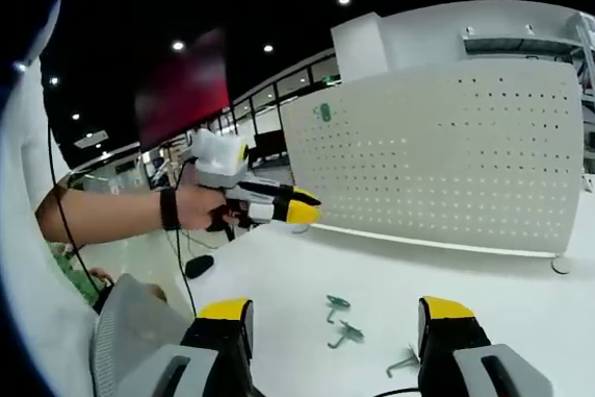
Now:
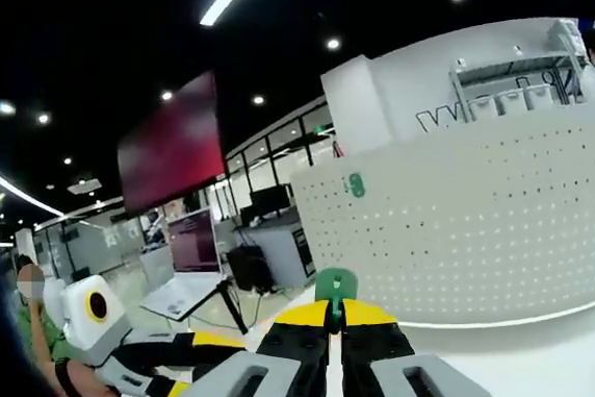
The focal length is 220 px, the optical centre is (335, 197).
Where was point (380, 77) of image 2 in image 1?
[389, 35]
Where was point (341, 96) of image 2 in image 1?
[350, 48]
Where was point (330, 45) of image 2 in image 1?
[341, 1]
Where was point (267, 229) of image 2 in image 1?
[267, 169]
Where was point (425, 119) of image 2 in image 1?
hidden
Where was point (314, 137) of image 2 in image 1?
[322, 85]
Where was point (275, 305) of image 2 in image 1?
hidden
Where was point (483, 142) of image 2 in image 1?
[415, 83]
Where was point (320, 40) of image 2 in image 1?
out of view
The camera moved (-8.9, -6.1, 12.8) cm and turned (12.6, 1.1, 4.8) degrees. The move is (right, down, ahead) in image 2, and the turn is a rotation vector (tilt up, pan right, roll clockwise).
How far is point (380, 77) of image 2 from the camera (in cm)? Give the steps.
Match in image 1: (389, 35)
Lens distortion: too large to triangulate
Depth ≈ 262.1 cm
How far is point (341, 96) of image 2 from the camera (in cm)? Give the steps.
Match in image 1: (350, 48)
Lens distortion: too large to triangulate
Depth ≈ 271.4 cm
